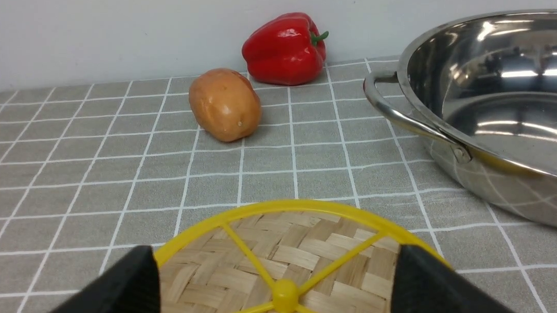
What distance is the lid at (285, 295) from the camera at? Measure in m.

About 0.253 m from the camera.

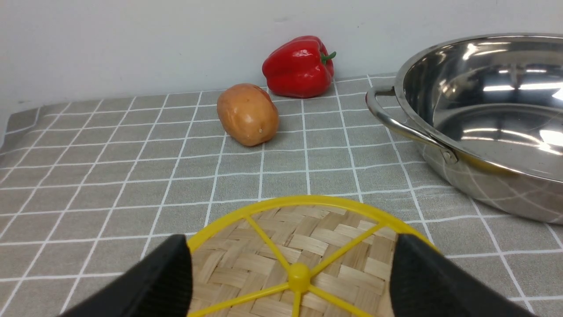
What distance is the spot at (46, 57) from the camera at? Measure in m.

About 0.531 m from the camera.

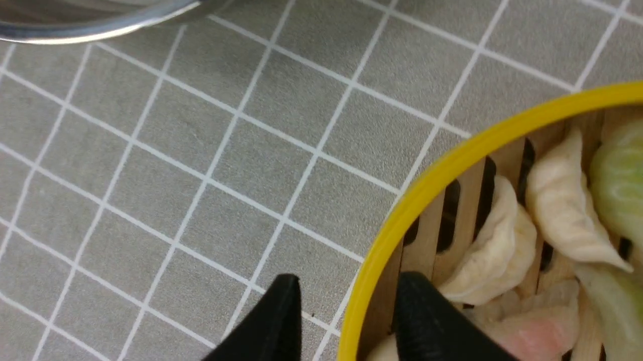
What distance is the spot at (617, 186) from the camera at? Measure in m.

About 0.175 m from the camera.

